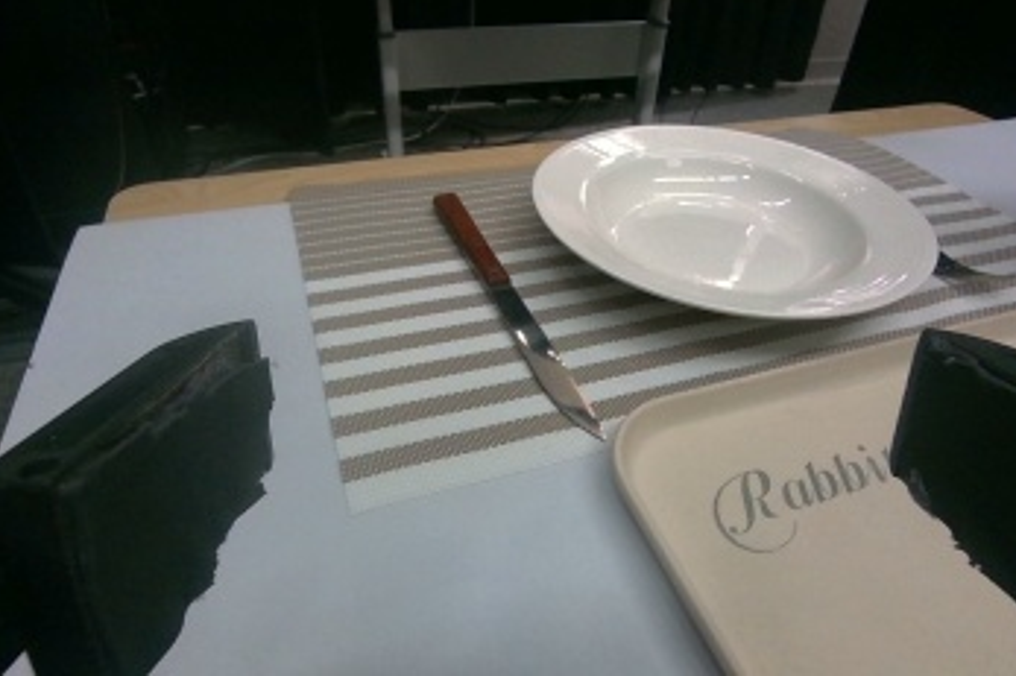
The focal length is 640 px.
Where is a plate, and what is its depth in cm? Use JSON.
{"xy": [736, 218], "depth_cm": 39.3}
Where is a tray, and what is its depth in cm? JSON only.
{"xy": [806, 557], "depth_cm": 21.5}
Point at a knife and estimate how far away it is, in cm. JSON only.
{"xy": [510, 305], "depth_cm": 31.6}
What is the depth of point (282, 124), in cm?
169.4
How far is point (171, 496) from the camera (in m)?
0.069
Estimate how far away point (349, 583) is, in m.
0.204
